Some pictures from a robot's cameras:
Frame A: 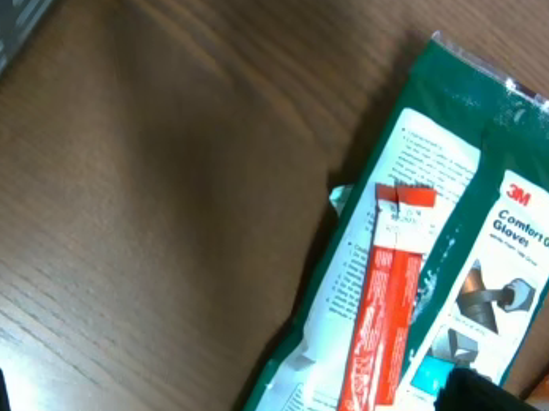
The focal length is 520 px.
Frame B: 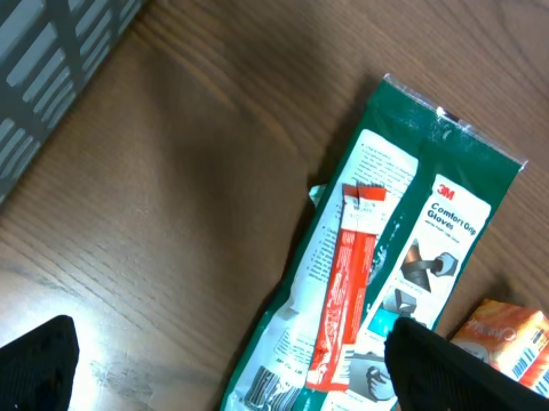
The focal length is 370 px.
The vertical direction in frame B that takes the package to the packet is down.
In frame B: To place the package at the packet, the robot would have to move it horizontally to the right in the image.
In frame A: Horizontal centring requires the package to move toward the left.
